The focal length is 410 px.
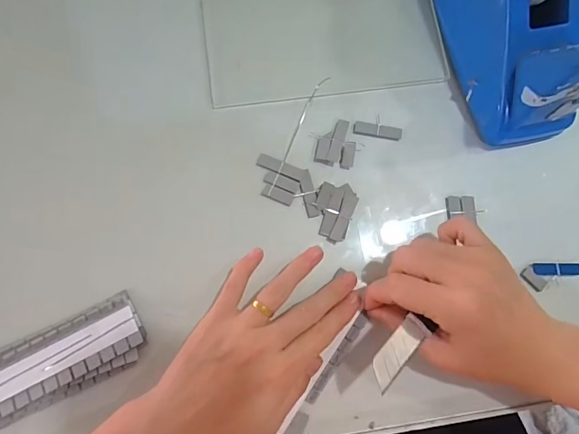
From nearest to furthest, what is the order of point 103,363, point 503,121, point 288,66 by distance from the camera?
point 103,363
point 503,121
point 288,66

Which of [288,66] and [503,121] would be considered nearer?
[503,121]

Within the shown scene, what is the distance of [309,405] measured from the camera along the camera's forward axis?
0.972 feet

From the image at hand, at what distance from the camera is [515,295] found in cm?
25.7

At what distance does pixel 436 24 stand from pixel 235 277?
0.277 metres

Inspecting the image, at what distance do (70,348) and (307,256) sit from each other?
181 mm

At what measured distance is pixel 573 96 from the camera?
0.282 meters

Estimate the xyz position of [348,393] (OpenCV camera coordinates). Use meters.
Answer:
(0.043, 0.130, 0.300)

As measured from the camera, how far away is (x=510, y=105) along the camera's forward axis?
0.309 metres

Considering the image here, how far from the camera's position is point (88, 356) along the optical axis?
0.946 feet

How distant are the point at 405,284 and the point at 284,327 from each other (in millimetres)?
86

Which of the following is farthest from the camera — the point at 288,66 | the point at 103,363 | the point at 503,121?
the point at 288,66

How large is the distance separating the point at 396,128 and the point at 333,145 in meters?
0.055

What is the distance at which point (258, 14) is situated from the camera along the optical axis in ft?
1.174

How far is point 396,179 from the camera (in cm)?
33.6

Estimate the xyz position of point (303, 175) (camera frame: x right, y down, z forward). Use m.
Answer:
(0.012, -0.033, 0.329)

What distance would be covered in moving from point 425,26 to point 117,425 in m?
0.383

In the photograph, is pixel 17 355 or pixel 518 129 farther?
pixel 518 129

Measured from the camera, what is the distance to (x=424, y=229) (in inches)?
12.87

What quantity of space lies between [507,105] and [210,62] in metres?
0.240

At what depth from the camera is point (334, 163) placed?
1.092ft

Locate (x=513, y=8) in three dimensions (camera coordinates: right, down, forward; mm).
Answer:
(159, -148, 291)
